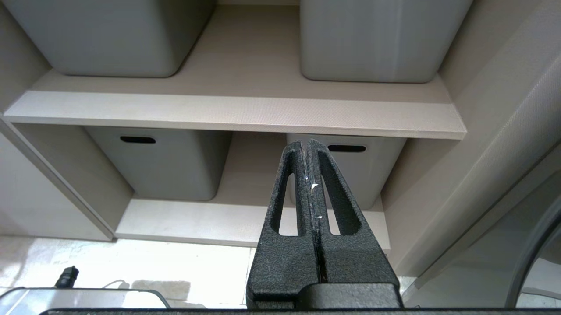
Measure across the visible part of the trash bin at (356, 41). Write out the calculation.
Actual span ≈ 22.2 cm
Edges: (300, 41), (451, 41)
Apparent span = 451 − 300 = 151 px
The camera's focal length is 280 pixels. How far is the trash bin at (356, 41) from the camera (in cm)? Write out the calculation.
Distance from the camera = focal length × actual span / apparent span = 280 × 22.2 / 151 = 41.2 cm
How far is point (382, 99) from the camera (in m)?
0.455
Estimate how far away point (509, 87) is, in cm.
33.1
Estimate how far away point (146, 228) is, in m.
0.750
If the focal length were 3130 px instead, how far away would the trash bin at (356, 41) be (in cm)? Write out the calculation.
Distance from the camera = focal length × actual span / apparent span = 3130 × 22.2 / 151 = 460.2 cm
